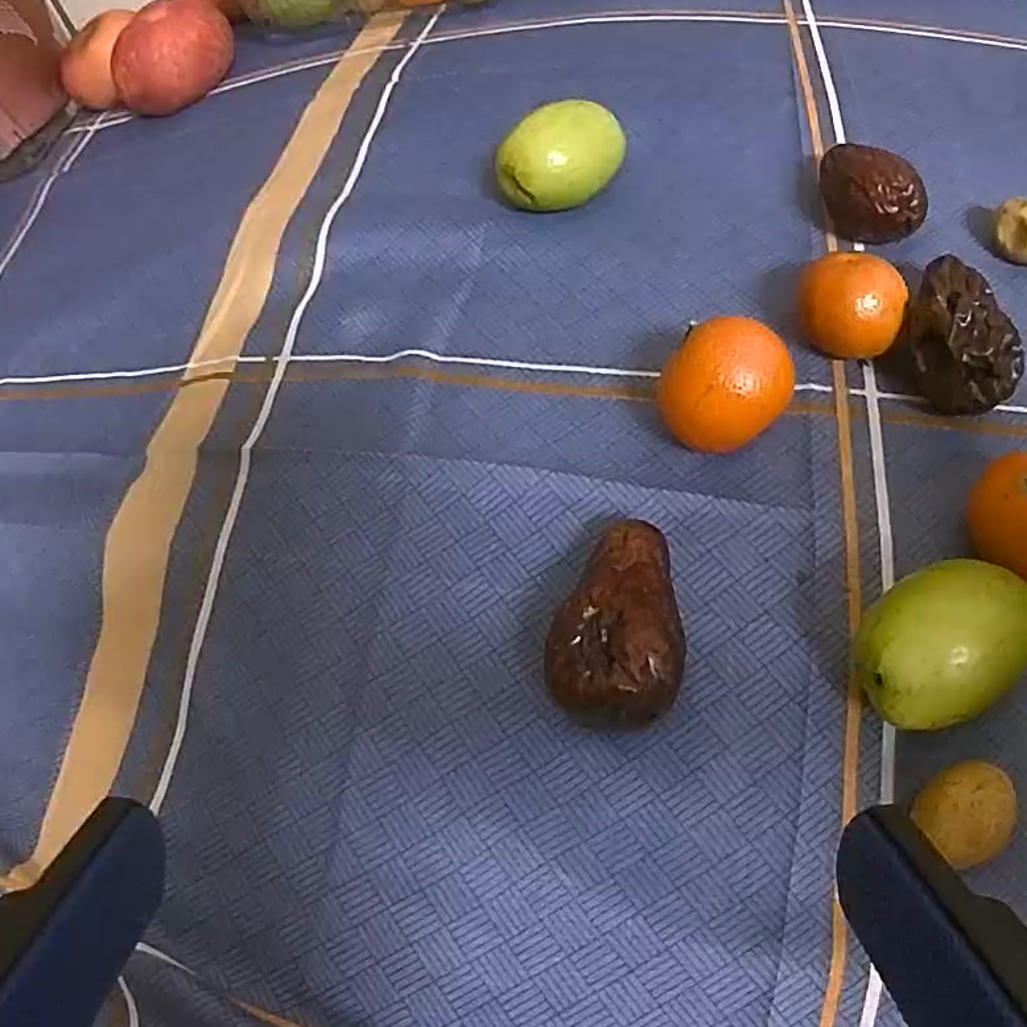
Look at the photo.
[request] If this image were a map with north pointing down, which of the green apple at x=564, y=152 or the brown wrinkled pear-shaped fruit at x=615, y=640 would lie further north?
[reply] the brown wrinkled pear-shaped fruit
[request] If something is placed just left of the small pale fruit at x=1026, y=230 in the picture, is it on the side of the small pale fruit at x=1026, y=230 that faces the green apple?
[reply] yes
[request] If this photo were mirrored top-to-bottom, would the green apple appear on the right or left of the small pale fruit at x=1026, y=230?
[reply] left
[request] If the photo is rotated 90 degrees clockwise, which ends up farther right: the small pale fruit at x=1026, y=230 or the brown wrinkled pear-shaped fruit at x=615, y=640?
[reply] the small pale fruit
